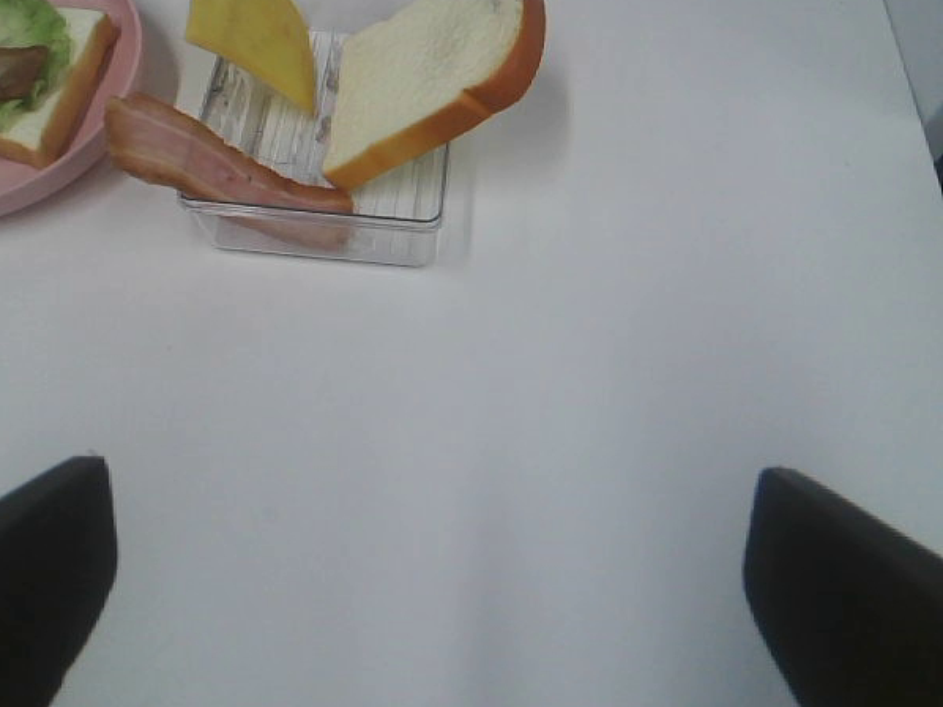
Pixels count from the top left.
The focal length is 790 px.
Vertical misalignment, gripper frame, to the yellow cheese slice at column 243, row 18: how much and which way? A rough figure will do. Answer: up by 7 cm
Vertical misalignment, gripper frame, to the bread slice at column 426, row 73: how much and which way? A rough figure will do. Answer: up by 4 cm
Vertical misalignment, gripper frame, to the sandwich at column 19, row 78: how much and which way? A rough figure will do. Answer: up by 4 cm
What is the distance between the camera and the reddish-brown bacon strip at column 160, row 144? A rough figure will do. Answer: 38 cm
